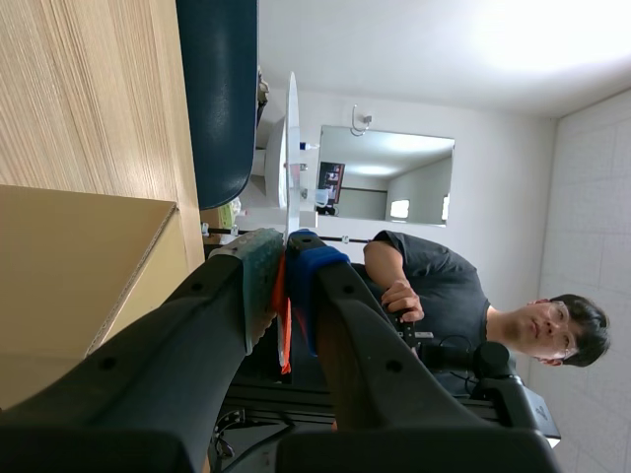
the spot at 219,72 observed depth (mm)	517
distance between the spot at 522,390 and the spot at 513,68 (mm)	1683
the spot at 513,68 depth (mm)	1936
